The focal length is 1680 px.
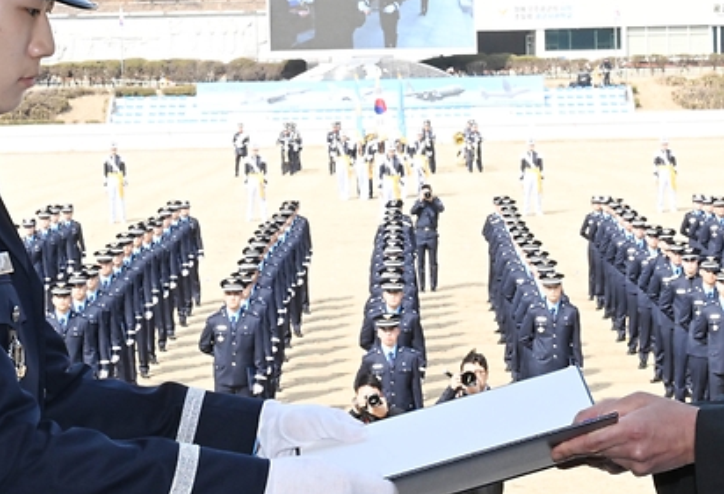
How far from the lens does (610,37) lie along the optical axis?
7617 cm

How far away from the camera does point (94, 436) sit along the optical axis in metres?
2.64

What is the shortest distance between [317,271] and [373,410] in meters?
16.8

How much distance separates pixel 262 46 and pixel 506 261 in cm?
6100

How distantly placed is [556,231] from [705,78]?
3608cm

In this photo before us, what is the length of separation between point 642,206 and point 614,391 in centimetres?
1759

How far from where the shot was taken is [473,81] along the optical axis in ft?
204

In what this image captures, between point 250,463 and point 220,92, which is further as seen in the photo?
point 220,92

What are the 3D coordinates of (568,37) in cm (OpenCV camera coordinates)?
(943, -954, 7649)

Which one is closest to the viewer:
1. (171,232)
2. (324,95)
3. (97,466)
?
(97,466)

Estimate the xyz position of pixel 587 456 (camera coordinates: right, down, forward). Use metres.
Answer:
(0.39, 0.36, 2.92)

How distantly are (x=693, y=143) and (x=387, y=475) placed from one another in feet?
169

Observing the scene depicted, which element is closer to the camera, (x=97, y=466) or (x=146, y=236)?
(x=97, y=466)

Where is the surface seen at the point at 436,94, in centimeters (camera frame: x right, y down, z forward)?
(272, -555, 6099)

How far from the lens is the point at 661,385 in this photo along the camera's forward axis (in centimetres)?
1692

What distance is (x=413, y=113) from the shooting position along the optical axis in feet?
186

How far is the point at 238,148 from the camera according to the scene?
4219cm

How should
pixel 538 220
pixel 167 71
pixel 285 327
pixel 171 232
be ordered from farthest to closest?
pixel 167 71
pixel 538 220
pixel 171 232
pixel 285 327

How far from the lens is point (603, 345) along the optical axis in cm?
1998

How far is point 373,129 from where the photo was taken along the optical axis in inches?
2107

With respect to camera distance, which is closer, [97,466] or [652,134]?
[97,466]

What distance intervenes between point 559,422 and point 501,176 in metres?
40.4

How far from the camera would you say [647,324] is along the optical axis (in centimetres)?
1771
